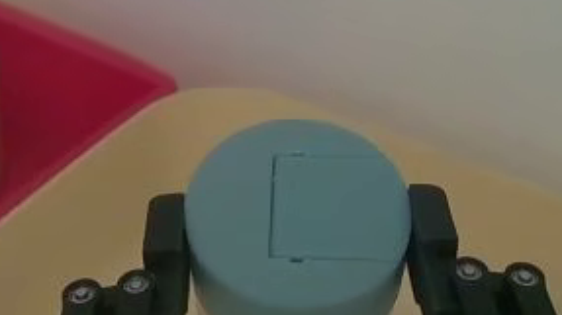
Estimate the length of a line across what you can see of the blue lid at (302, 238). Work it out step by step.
Actual span ≈ 4.5 cm
Endpoints: (188, 238), (408, 238)
Span in the image = 408 − 188 = 220 px
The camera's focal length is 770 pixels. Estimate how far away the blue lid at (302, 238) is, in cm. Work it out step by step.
Distance = focal length × actual span ÷ span in the image = 770 × 4.5 ÷ 220 = 15.8 cm
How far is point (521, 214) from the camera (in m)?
0.33
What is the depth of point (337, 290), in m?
0.15
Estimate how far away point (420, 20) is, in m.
0.39
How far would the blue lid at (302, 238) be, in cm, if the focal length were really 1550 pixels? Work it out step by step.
Distance = focal length × actual span ÷ span in the image = 1550 × 4.5 ÷ 220 = 31.7 cm
